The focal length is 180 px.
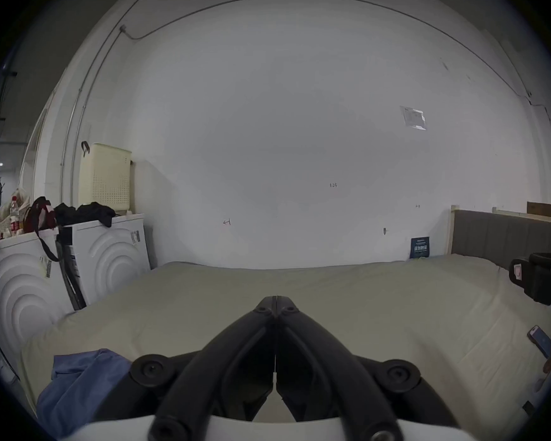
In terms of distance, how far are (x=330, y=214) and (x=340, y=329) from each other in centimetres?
69.3

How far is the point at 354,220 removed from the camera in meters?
1.001

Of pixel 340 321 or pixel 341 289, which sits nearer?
pixel 340 321

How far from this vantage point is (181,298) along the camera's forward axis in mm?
618

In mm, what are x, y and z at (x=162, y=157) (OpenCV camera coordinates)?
(-825, -463, 1087)

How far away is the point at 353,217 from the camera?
1.000 metres

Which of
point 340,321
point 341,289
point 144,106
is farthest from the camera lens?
point 144,106

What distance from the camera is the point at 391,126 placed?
0.912m

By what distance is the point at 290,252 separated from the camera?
1053 mm

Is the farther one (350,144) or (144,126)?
(144,126)

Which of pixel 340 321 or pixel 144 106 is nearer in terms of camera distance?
pixel 340 321

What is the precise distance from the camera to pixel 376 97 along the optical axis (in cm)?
89.5

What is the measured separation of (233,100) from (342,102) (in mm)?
708

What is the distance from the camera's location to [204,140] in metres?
1.044

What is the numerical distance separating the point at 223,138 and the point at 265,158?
1.041 ft

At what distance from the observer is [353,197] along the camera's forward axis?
98.9 centimetres

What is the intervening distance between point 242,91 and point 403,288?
1.436 metres

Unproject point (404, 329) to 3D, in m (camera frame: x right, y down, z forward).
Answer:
(0.366, 0.311, 0.359)

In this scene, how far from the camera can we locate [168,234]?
113.8cm

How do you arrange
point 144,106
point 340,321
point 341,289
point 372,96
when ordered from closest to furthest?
point 340,321
point 341,289
point 372,96
point 144,106

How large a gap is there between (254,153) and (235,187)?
237 millimetres

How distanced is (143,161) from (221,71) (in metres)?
0.901

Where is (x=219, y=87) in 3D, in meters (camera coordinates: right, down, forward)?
(-0.399, -0.939, 0.999)
